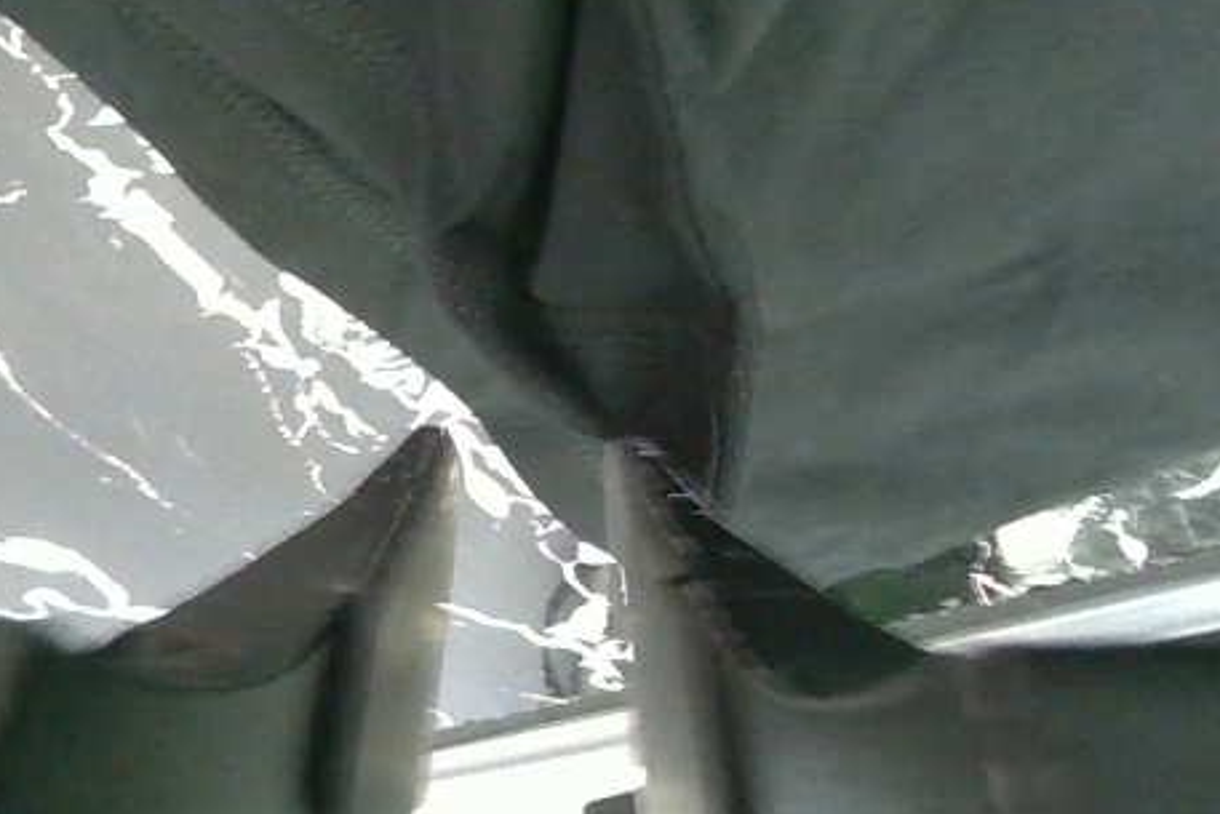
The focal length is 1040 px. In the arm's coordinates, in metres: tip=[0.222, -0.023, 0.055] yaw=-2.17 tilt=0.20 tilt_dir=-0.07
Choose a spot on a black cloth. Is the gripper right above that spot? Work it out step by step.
Black cloth: pixel (834, 81)
Spot straight below the gripper: (544, 361)
Error right in the image ≈ 0.040 m
Error up in the image ≈ 0.041 m
Image right, in the arm's axes = (cos(yaw), sin(yaw)) = (cos(-2.17), sin(-2.17)) = (-0.564, -0.826)
Image up, in the arm's axes = (-sin(yaw), cos(yaw)) = (0.826, -0.564)
Move = error right × image right + error up × image up = 0.040 × (-0.564, -0.826) + 0.041 × (0.826, -0.564) = (0.011, -0.056) m
Goal = tip + move = (0.222, -0.023) + (0.011, -0.056) = (0.233, -0.079) m
Distance to move = √(0.011² + (-0.056)²) = 0.057 m
Lined up (within 0.02 m)? 0.057 ≥ 0.02, so no
